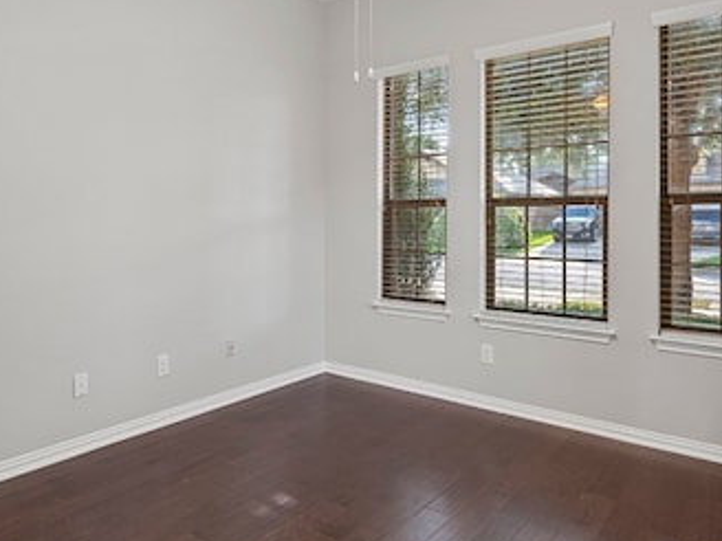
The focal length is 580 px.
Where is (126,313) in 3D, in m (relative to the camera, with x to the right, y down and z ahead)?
(-1.37, 0.24, 3.25)

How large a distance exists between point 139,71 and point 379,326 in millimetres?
2492

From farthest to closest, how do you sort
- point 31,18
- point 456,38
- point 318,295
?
point 318,295 > point 456,38 > point 31,18

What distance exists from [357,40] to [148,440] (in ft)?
10.6

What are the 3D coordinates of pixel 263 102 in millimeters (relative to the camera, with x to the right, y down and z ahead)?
(-732, -1242, 4093)

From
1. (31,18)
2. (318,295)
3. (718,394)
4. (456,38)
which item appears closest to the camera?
(31,18)

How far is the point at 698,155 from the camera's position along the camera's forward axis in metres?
3.26

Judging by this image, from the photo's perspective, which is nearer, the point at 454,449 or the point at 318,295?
the point at 454,449

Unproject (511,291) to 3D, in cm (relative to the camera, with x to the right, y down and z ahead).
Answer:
(97, 12, 399)

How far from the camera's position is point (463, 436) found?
3.50 meters

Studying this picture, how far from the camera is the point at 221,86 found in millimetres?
3749

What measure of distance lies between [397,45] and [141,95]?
195cm

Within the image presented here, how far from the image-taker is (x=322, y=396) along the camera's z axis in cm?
414

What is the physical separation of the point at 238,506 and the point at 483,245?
2310mm

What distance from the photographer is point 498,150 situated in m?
3.92

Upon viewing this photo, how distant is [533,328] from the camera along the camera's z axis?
12.5 feet

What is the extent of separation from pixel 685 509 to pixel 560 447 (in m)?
0.71

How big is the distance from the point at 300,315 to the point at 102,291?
1.74 m

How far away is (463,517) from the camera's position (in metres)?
2.59

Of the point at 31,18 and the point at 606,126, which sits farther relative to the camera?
the point at 606,126

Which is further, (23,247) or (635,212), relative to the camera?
(635,212)

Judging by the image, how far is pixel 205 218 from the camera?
146 inches

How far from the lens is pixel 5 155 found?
262cm
